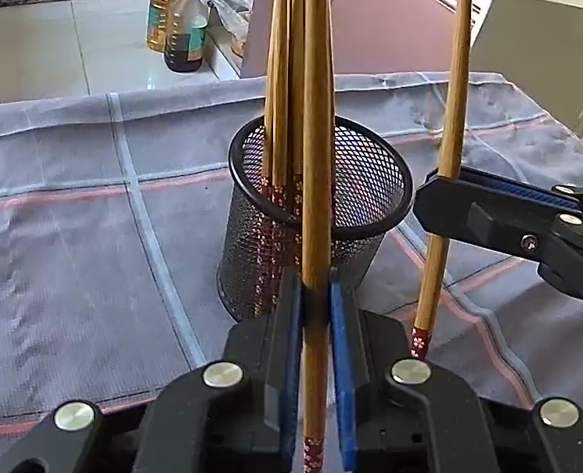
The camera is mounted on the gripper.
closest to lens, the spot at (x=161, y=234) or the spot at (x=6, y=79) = spot at (x=161, y=234)
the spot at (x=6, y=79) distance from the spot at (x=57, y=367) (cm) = 173.1
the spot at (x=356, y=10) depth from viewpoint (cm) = 96.3
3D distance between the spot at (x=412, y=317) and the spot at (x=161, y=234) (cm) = 16.6
